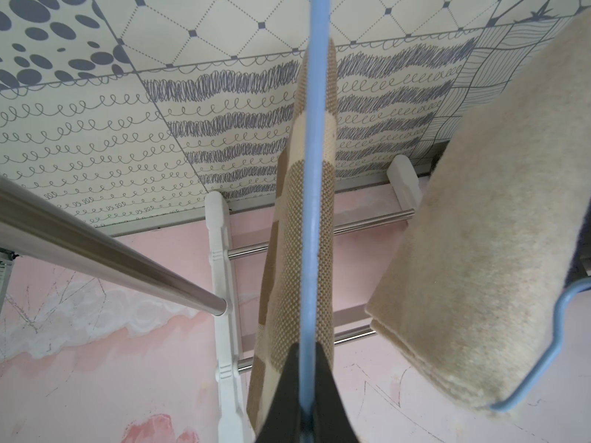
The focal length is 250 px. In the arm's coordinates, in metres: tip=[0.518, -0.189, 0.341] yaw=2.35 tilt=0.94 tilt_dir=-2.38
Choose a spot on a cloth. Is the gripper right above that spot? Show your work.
Cloth: pixel (462, 303)
Spot straight below the gripper: (301, 351)
Error right in the picture ~ 0.114 m
Error up in the picture ~ 0.030 m
Picture right, in the arm's axes = (cos(yaw), sin(yaw)) = (cos(2.35), sin(2.35)) = (-0.703, 0.711)
Picture up, in the arm's axes = (-sin(yaw), cos(yaw)) = (-0.711, -0.703)
Move = error right * picture right + error up * picture up = 0.114 * (-0.703, 0.711) + 0.030 * (-0.711, -0.703) = (-0.101, 0.060) m
Goal = tip + move = (0.518, -0.189) + (-0.101, 0.060) = (0.417, -0.129) m
Length of the move = sqrt((-0.101)**2 + 0.060**2) = 0.117 m
Lined up (within 0.02 m)? 0.117 >= 0.02, so no
